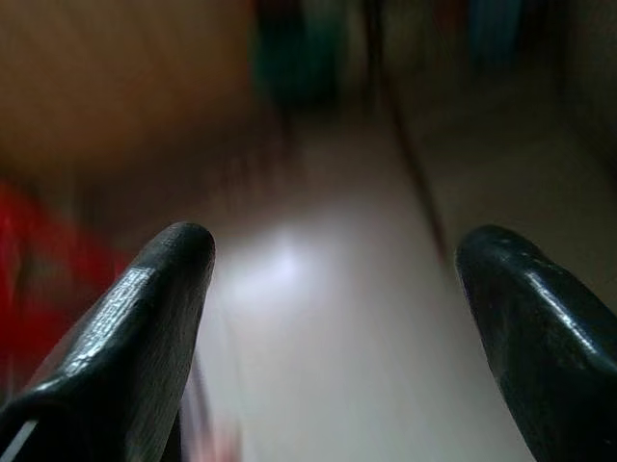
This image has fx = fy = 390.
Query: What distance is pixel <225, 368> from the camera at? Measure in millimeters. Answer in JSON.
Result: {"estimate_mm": 836}
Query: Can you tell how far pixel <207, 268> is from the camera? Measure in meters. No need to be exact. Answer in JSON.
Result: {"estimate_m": 0.10}
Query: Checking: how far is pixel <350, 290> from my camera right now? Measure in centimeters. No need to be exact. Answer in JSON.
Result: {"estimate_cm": 85}
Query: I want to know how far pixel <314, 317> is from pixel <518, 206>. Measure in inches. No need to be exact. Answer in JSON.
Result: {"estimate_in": 20}
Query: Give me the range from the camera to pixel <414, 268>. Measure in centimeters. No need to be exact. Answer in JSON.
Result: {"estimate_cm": 84}
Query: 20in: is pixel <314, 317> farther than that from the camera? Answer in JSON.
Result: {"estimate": true}
